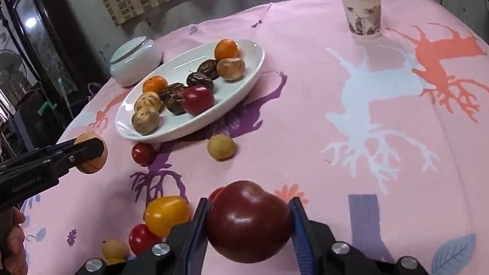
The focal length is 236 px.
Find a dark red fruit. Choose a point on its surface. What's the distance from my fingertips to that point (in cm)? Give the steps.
Where the fingertips would meet: at (253, 209), depth ≈ 12.9 cm
Dark red fruit: at (248, 221), depth ≈ 9.6 cm
Forward = object depth - fingertip depth = 9.6 - 12.9 = -3.3 cm
Right of the fingertips ≈ -0.2 cm
Down from the fingertips ≈ -0.4 cm
Total distance = sqrt(forward^2 + right^2 + down^2) = sqrt((-3.3)^2 + (-0.2)^2 + (-0.4)^2) = 3.3 cm
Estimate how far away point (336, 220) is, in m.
0.165
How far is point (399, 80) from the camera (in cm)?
23.1
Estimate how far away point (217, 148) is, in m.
0.237
